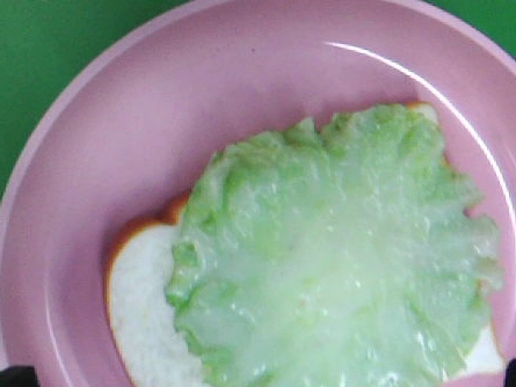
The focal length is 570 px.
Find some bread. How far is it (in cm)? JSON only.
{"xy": [158, 352], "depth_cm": 19.4}
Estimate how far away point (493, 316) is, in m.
0.22
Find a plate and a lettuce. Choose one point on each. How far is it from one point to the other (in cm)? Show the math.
Plate: pixel (77, 174), depth ≈ 18.9 cm
Lettuce: pixel (332, 267), depth ≈ 19.5 cm
Difference across the image ≈ 9.0 cm
Depth difference = 19.5 - 18.9 = 0.6 cm
Straight-line distance = √(difference across the image² + depth difference²) = √(9.0² + 0.6²) = 9.0 cm
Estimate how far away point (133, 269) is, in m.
0.19
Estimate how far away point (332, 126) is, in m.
0.19
